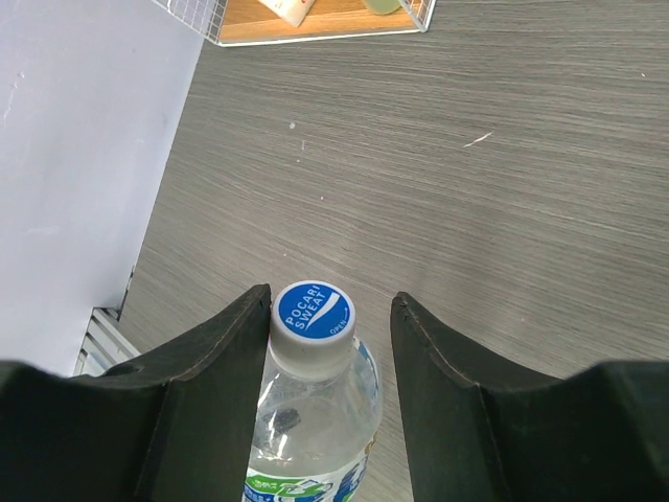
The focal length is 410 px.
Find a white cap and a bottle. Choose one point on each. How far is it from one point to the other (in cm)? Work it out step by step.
White cap: at (312, 329), depth ≈ 13.4 cm
Bottle: at (319, 403), depth ≈ 14.6 cm
Difference across the image ≈ 2.9 cm
Depth difference = 14.6 - 13.4 = 1.2 cm
Distance = sqrt(difference across the image^2 + depth difference^2) = sqrt(2.9^2 + 1.2^2) = 3.1 cm
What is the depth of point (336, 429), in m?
0.149
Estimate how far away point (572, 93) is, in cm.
29.4
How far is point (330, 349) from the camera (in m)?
0.133
